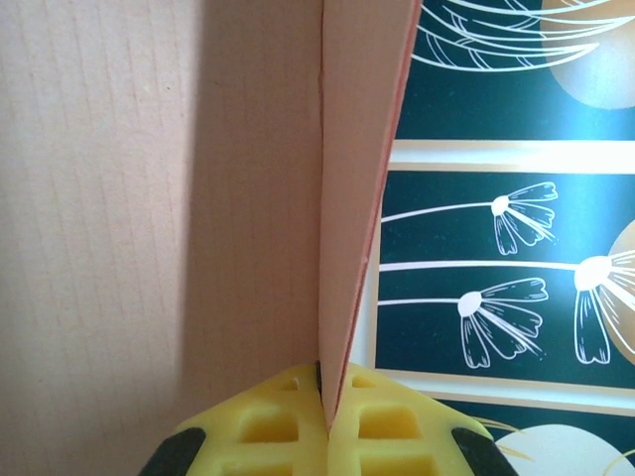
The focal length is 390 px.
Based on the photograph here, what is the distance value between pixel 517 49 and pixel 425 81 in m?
0.12

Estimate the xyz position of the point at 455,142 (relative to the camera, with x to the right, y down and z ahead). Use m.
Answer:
(0.193, -0.139, 0.544)

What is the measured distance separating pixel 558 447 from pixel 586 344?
172 mm

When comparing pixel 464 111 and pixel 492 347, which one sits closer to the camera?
pixel 464 111

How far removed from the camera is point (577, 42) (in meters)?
0.50

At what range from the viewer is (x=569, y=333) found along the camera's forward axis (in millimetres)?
565

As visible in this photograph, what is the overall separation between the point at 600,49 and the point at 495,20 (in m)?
0.14

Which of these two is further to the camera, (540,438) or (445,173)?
(540,438)

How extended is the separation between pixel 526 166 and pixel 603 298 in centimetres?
22.0

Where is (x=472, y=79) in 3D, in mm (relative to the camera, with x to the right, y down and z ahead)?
(211, -220, 528)

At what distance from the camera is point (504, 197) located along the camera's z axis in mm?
547

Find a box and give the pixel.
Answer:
(119, 198)

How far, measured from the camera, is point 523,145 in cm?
53.2

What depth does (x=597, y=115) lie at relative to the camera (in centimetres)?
51.3

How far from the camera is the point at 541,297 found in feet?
1.84

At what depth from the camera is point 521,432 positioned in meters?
0.60

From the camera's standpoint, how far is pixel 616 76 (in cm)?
50.3
